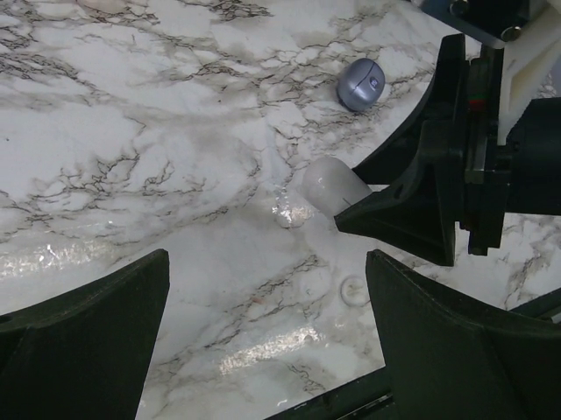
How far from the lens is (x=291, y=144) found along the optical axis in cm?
33.7

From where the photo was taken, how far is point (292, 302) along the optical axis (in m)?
0.301

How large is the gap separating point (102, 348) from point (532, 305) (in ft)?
1.708

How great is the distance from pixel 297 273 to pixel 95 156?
190mm

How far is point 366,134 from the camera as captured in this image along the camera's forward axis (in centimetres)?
38.4

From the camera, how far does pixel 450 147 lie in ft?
0.445

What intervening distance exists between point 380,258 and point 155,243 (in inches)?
7.38

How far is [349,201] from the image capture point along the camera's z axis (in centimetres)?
24.5

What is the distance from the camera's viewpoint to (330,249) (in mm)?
329

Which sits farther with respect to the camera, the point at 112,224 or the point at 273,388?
the point at 273,388

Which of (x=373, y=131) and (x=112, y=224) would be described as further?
(x=373, y=131)

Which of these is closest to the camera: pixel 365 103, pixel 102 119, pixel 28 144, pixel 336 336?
pixel 28 144

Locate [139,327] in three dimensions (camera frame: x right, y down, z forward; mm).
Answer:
(-47, 37, 112)

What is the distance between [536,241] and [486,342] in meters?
0.522

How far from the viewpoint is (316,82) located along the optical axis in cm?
36.9

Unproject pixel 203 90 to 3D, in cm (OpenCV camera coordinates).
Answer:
(-7.2, -11.2, 31.0)

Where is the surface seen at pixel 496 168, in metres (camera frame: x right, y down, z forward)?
(0.085, -0.018, 0.136)

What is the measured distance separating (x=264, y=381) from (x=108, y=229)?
0.170 metres

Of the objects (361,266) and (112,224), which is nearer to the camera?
(112,224)

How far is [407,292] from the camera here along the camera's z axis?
0.339 ft

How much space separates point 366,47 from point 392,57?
40 mm

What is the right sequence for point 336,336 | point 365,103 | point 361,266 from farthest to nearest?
point 365,103
point 361,266
point 336,336

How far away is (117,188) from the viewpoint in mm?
260
